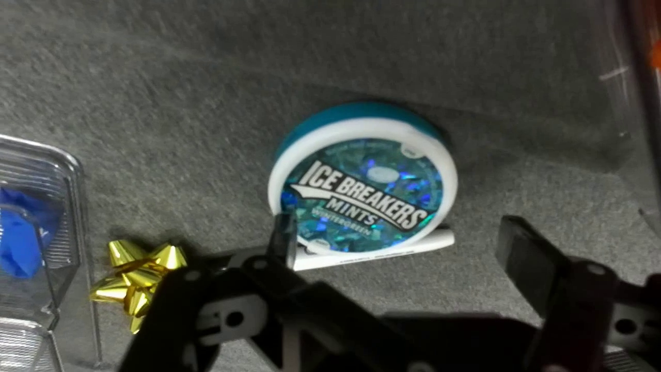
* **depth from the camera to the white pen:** 18.8 centimetres
